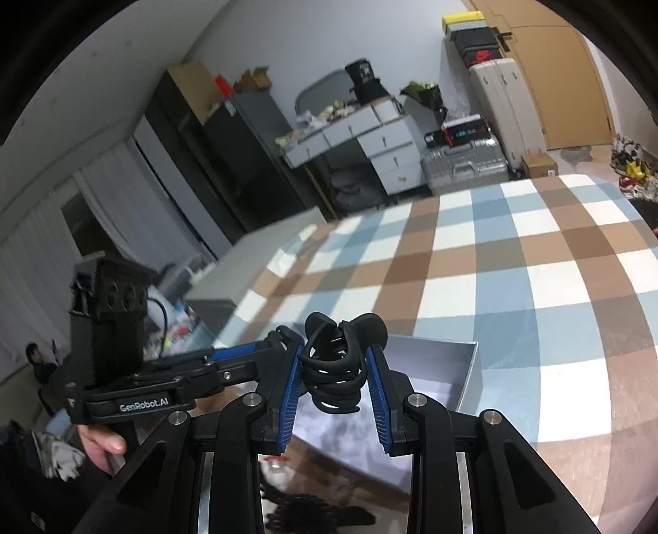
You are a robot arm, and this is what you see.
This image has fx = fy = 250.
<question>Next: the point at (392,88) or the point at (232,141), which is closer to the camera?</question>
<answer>point at (392,88)</answer>
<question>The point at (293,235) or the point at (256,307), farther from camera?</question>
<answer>point at (293,235)</answer>
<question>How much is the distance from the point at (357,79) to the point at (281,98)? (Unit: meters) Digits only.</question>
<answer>0.95</answer>
